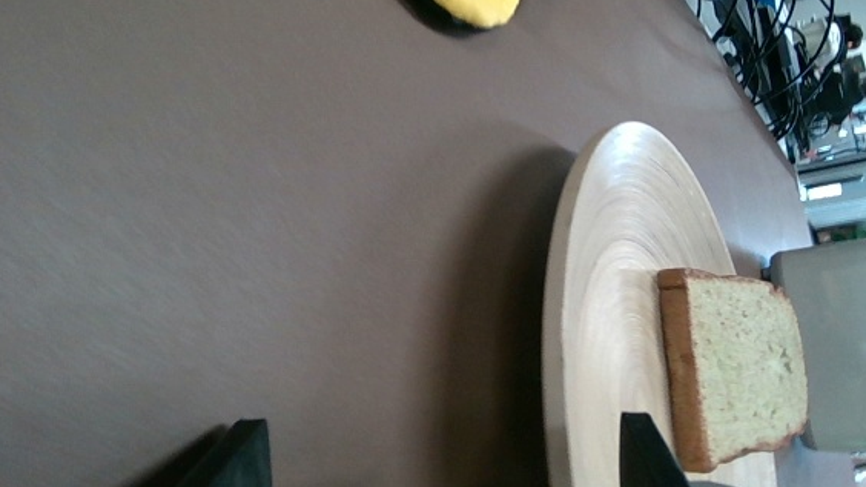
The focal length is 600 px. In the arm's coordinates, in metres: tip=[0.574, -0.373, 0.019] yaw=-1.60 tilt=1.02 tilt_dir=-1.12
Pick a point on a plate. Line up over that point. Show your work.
Plate: at (618, 272)
Where the gripper would land: (370, 425)
Gap right in the picture ≈ 0.155 m
Gap up in the picture ≈ 0.069 m
Picture right, in the arm's axes = (cos(yaw), sin(yaw)) = (cos(-1.60), sin(-1.60)) = (-0.029, -1.000)
Picture up, in the arm's axes = (-sin(yaw), cos(yaw)) = (1.000, -0.029)
Move = gap right · picture right + gap up · picture up = 0.155 · (-0.029, -1.000) + 0.069 · (1.000, -0.029) = (0.065, -0.157) m
Goal = tip + move = (0.574, -0.373) + (0.065, -0.157) = (0.639, -0.530) m
Distance to move = √(0.065² + (-0.157)²) = 0.170 m
Already lined up (within 0.02 m)? 0.170 ≥ 0.02, so no
